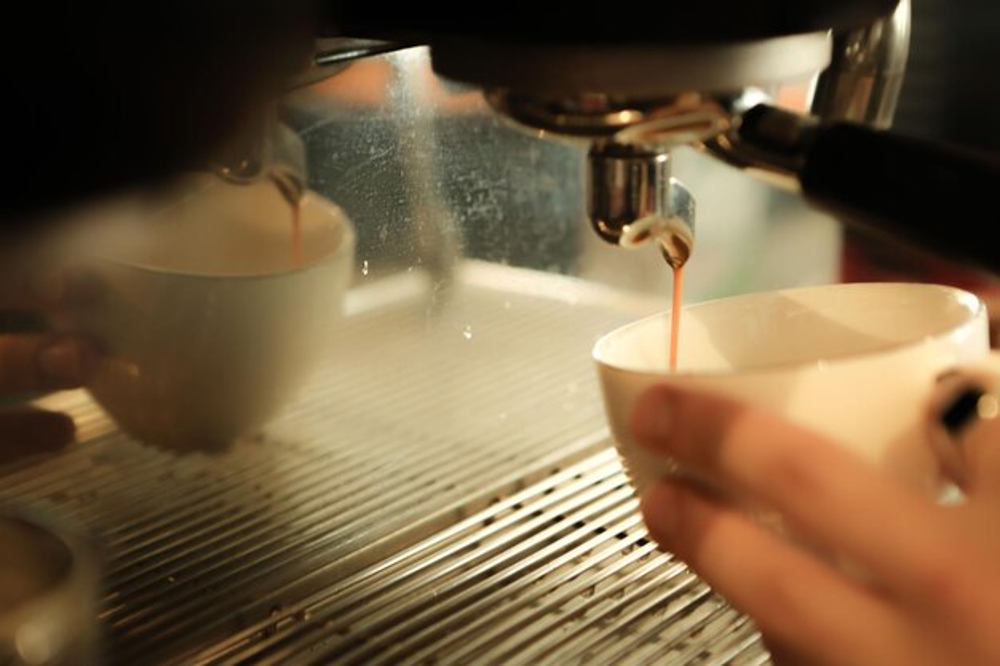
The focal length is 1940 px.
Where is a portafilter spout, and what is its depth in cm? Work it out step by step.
Location: (639, 200)
Edge pixels: (591, 147), (689, 257)
Apparent span = sqrt((689 - 591)**2 + (257 - 147)**2) = 147 px
Real span ~ 3.6 cm
Depth = focal length * real span / apparent span = 1940 * 3.6 / 147 = 47.5 cm
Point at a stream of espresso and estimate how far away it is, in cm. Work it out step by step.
Location: (676, 317)
Edge pixels: (671, 371), (681, 265)
Apparent span = sqrt((681 - 671)**2 + (371 - 265)**2) = 106 px
Real span ~ 2.8 cm
Depth = focal length * real span / apparent span = 1940 * 2.8 / 106 = 51.2 cm
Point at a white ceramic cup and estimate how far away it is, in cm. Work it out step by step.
Location: (805, 366)
Edge pixels: (601, 376), (988, 353)
Apparent span = sqrt((988 - 601)**2 + (376 - 353)**2) = 388 px
Real span ~ 8.9 cm
Depth = focal length * real span / apparent span = 1940 * 8.9 / 388 = 44.5 cm
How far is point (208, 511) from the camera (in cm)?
53.5
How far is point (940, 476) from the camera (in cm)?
41.9
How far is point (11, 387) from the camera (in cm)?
47.0
